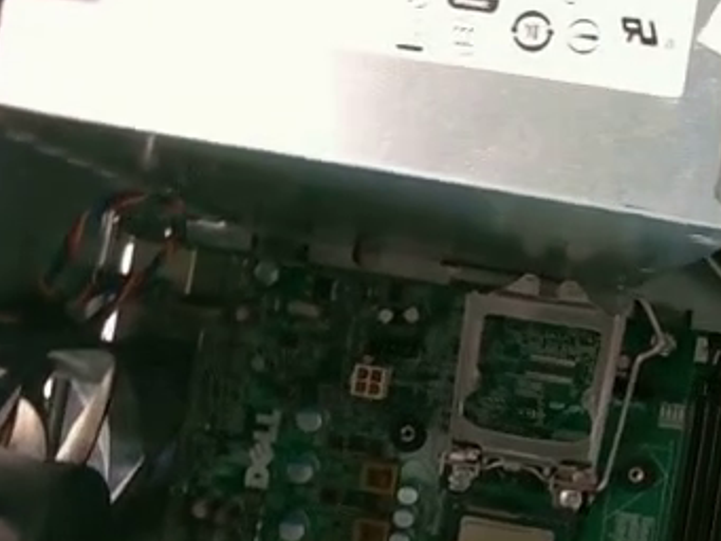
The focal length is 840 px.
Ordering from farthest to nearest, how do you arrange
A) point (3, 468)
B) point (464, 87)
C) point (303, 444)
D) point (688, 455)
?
point (303, 444)
point (688, 455)
point (3, 468)
point (464, 87)

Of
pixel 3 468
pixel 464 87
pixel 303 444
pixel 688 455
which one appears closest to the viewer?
pixel 464 87

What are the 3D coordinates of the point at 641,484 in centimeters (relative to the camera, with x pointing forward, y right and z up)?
(25.8, 9.0, -6.9)

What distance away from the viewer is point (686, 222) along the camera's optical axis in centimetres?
12.8

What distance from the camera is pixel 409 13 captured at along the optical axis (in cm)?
13.8

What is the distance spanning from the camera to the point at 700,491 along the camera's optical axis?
250mm

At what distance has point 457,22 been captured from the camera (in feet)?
0.449

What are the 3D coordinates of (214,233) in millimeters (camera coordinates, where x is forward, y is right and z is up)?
(300, -49, 12)

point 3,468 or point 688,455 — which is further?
point 688,455

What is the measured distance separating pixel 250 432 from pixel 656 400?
133mm

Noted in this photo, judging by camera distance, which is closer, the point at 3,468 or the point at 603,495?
the point at 3,468

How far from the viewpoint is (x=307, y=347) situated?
0.282 meters

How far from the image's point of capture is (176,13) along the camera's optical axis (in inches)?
5.71

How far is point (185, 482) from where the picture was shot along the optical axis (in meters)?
0.284

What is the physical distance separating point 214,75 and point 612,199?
0.068 metres

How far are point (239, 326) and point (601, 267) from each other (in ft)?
0.424

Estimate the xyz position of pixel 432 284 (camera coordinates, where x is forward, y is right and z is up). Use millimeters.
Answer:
(277, 24, -5)

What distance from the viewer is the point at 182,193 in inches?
9.09

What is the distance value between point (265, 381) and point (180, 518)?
2.08 inches

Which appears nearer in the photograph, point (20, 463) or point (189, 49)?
point (189, 49)

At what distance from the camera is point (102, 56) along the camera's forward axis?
14.7cm

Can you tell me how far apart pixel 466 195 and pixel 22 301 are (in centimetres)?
11.5

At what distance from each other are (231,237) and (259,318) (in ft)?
0.106
